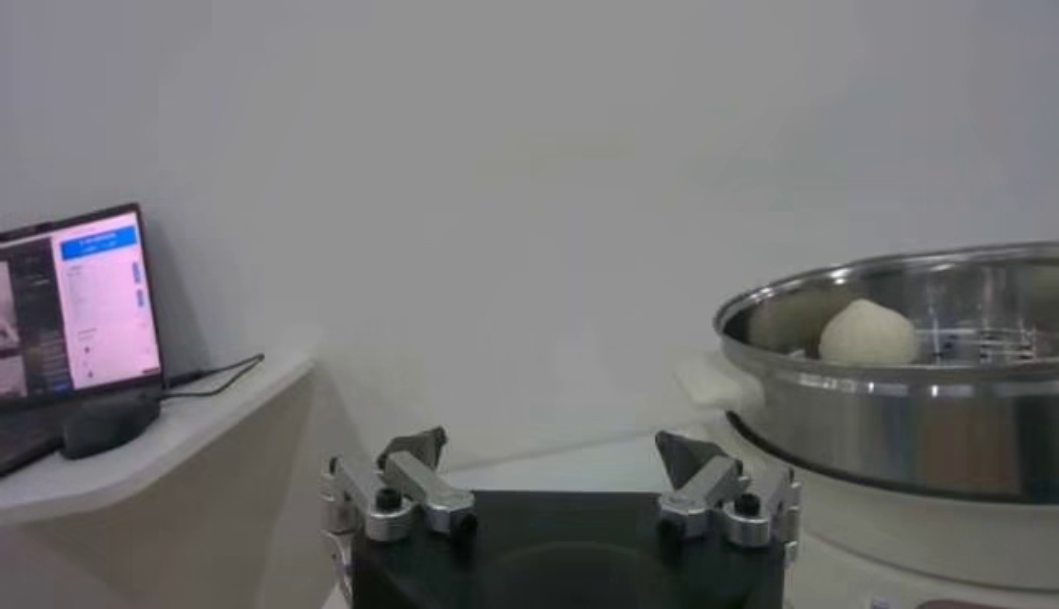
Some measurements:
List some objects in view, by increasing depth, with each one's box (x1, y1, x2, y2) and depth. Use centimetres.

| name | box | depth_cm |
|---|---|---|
| metal steamer pot | [715, 242, 1059, 503] | 27.1 |
| white steamed bun | [819, 300, 918, 366] | 45.1 |
| black computer mouse | [61, 394, 161, 460] | 52.7 |
| black laptop | [0, 204, 164, 475] | 73.0 |

